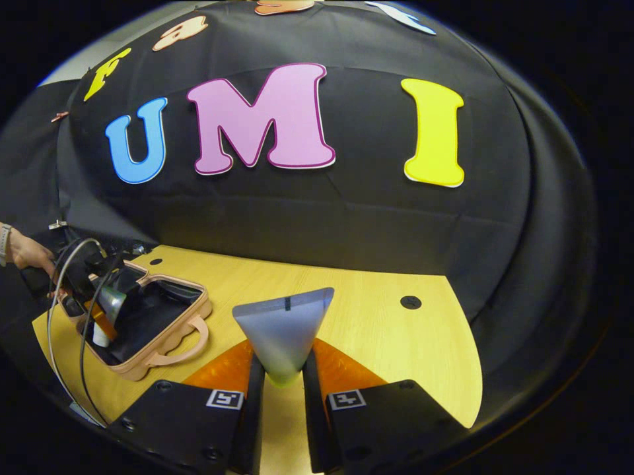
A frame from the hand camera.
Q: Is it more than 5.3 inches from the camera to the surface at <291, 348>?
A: no
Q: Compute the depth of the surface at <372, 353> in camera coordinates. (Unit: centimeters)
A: I'd estimate 32.5 centimeters.
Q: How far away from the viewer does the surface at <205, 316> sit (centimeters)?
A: Depth: 40.3 centimeters.
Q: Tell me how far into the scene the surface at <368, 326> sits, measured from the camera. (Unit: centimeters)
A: Its depth is about 39.5 centimeters.
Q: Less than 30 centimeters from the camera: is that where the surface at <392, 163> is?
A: no
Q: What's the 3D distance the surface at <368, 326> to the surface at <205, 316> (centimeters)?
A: ~36.3 centimeters
